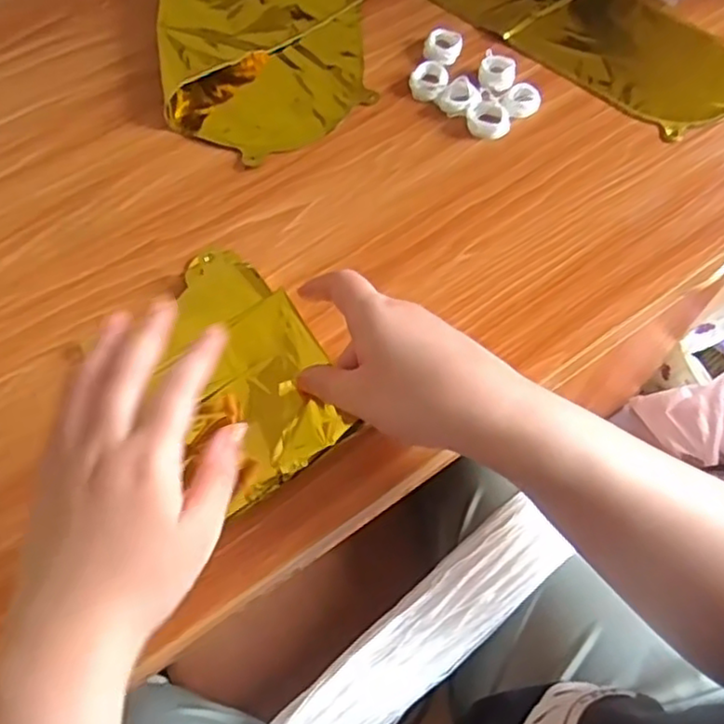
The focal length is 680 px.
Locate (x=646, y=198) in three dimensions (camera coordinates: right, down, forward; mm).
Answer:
(199, -114, 479)

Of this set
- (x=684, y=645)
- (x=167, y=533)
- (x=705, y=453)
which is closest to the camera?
(x=167, y=533)

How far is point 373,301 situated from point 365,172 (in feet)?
0.562

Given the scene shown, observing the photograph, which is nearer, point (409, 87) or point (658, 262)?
point (658, 262)

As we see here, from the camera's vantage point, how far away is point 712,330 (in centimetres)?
102.1

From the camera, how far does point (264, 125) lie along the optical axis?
511 millimetres

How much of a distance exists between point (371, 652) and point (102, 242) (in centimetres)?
37.4

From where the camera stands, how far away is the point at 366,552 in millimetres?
639

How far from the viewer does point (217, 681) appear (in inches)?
23.99

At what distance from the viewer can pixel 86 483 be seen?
310 mm

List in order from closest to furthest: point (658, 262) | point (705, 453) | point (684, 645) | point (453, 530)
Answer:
1. point (684, 645)
2. point (658, 262)
3. point (453, 530)
4. point (705, 453)

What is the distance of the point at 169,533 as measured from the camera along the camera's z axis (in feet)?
1.013

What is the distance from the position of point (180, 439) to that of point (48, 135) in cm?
31.2

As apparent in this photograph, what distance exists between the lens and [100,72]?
21.02 inches

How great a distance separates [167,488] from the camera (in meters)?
0.313

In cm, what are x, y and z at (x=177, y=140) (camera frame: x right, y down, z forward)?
(-13.6, -16.4, 50.5)

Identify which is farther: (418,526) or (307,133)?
(418,526)

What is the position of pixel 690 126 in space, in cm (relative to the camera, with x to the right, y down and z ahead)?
(24.4, -17.5, 50.7)

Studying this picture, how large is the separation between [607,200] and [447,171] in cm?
11.4

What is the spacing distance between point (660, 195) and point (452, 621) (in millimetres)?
360

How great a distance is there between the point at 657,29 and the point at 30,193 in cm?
50.1

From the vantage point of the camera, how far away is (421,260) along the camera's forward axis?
0.458 metres

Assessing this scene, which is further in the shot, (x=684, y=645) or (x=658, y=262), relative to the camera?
(x=658, y=262)
